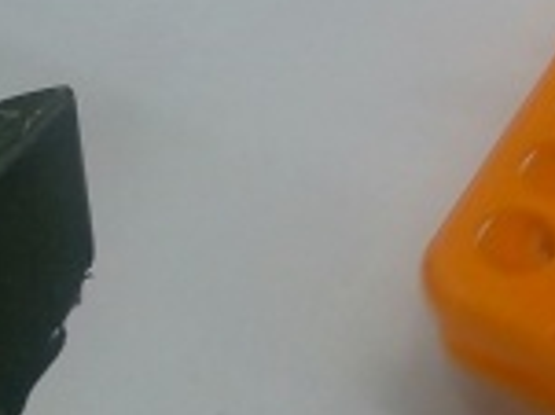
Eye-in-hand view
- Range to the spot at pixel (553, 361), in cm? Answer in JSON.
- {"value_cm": 16.2}
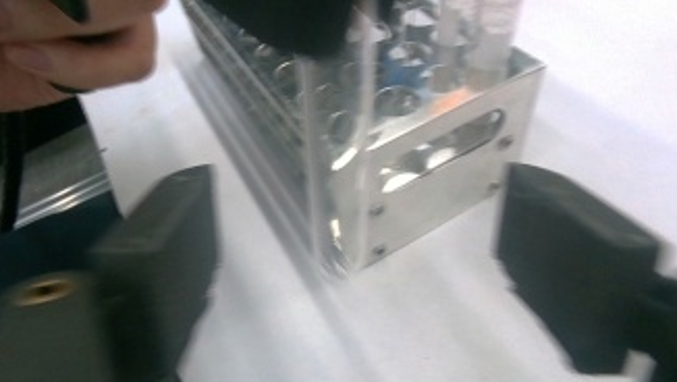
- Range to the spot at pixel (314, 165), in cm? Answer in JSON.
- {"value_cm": 17.8}
